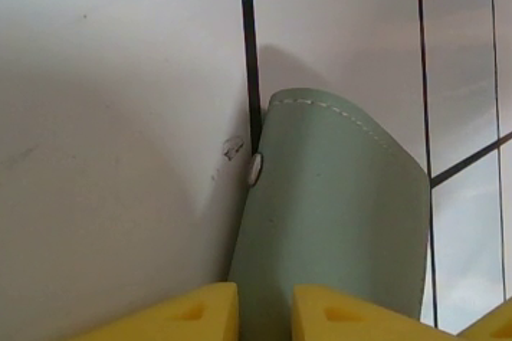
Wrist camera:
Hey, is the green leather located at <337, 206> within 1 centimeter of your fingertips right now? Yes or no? No
